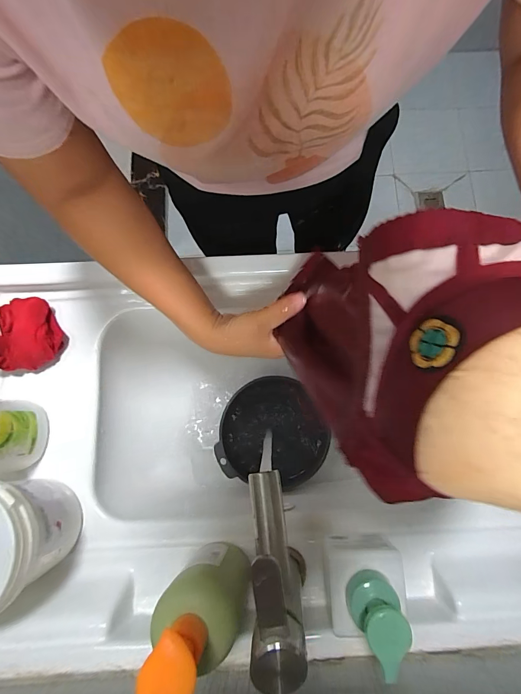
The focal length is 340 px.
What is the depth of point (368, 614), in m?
0.301
